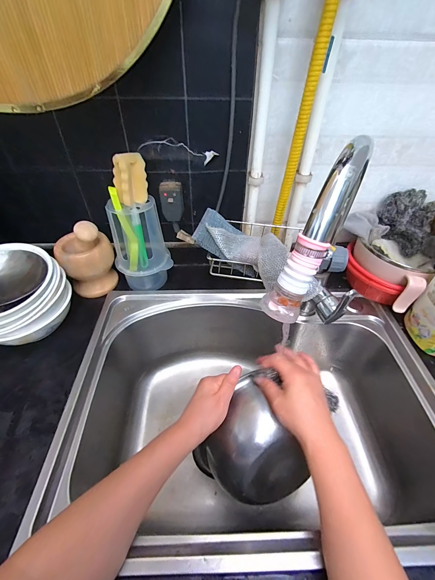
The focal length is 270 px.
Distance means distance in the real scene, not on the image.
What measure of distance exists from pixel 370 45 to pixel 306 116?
0.461ft

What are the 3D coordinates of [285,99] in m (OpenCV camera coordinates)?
(0.111, -0.313, 0.437)

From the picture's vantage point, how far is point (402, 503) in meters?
0.434

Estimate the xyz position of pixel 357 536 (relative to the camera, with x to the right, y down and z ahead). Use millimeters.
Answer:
(134, 236, 255)

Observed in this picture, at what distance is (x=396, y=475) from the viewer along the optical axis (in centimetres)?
46.0

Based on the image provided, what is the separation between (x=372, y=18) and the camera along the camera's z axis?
36.9 centimetres

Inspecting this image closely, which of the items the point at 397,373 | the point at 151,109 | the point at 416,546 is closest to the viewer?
the point at 416,546

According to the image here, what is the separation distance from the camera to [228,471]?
1.263 feet

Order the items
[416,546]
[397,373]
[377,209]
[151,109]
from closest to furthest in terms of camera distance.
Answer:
1. [416,546]
2. [151,109]
3. [397,373]
4. [377,209]

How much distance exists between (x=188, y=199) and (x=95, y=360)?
352 millimetres

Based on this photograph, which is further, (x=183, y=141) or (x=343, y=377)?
(x=343, y=377)

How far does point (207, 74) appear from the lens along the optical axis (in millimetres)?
409

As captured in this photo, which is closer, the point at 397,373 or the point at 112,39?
the point at 112,39

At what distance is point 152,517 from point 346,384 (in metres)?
0.453

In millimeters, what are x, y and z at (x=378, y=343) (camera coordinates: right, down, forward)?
(301, 99, 496)

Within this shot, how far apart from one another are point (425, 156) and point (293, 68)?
1.010 feet

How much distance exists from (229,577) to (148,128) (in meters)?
0.618

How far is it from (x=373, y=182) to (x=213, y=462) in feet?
1.937

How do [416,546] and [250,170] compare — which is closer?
[416,546]

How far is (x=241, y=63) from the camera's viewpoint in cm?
39.8

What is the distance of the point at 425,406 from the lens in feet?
1.377

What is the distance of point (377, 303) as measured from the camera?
1.821 ft

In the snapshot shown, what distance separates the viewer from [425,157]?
0.508 meters
